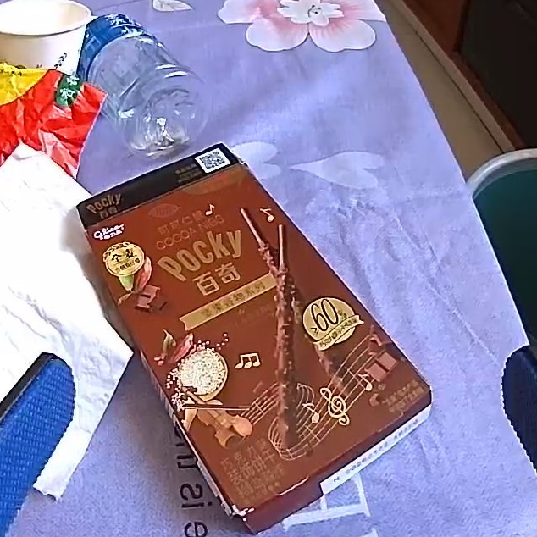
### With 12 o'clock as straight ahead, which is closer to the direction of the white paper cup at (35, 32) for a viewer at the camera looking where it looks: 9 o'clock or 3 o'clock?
9 o'clock

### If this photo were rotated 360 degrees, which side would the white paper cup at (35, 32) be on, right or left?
Left

